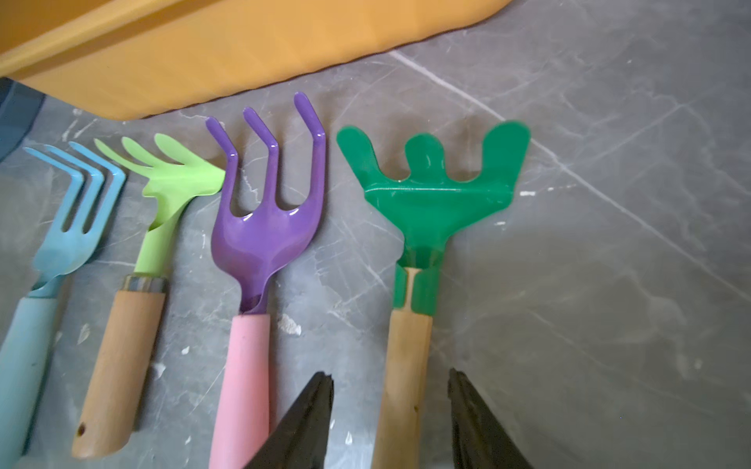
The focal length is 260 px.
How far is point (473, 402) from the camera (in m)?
0.076
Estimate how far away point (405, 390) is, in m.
0.100
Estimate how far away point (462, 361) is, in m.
0.114
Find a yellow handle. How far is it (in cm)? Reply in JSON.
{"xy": [113, 396], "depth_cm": 14.4}
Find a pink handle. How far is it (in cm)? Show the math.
Pixel: (241, 427)
Edges: (221, 388), (268, 396)
Span in the image = sqrt((268 - 221)^2 + (396 - 388)^2) = 48 px
True span ≈ 2.3 cm
Distance = focal length * true span / span in the image = 260 * 2.3 / 48 = 12.5 cm
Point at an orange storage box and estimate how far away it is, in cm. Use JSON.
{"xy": [131, 59], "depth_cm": 14.4}
